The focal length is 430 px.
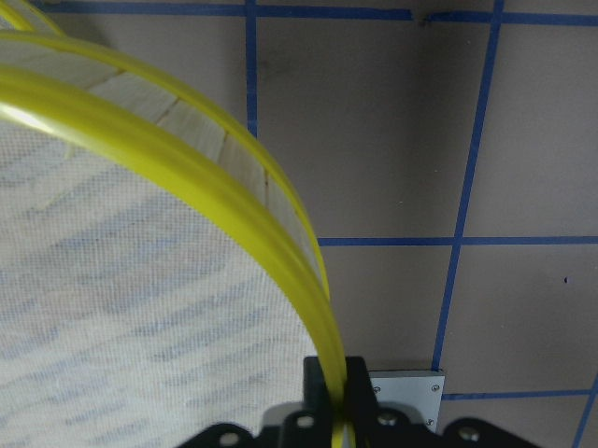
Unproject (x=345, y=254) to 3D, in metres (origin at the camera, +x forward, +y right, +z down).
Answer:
(0.502, 0.047, 0.039)

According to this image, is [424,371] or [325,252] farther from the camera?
[424,371]

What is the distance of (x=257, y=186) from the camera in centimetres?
12.4

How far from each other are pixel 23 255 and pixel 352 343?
17.82 inches

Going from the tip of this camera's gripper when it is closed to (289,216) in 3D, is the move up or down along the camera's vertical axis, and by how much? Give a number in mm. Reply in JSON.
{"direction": "up", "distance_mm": 62}

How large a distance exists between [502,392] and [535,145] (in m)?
0.35

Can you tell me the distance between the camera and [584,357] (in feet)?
1.91

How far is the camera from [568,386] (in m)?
0.60

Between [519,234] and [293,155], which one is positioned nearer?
[293,155]

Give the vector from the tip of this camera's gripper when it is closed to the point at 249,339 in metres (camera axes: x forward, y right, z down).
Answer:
(0.010, -0.033, -0.014)

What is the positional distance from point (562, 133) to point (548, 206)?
0.08m

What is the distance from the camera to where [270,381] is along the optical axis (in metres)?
0.18

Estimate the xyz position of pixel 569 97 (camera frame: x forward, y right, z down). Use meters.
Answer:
(0.445, 0.274, -0.128)

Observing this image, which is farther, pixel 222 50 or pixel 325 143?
pixel 325 143

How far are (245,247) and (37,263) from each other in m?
0.09

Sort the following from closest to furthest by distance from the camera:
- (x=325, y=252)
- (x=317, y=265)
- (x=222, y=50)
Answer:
1. (x=317, y=265)
2. (x=222, y=50)
3. (x=325, y=252)

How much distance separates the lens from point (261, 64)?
0.42 m

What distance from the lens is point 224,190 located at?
10.4cm

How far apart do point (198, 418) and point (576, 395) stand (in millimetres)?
625

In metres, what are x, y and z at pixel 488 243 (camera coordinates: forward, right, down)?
(0.506, 0.215, 0.026)

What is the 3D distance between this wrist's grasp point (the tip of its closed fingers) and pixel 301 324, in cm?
2.5

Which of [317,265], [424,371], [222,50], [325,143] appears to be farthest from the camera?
[424,371]

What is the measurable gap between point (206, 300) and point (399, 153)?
342 millimetres

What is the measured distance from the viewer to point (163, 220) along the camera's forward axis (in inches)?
5.79

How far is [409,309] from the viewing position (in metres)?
0.54

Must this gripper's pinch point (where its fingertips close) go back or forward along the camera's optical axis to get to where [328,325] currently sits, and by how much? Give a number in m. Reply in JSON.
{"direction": "back", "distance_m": 0.032}

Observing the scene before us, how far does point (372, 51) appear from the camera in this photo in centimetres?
41.8
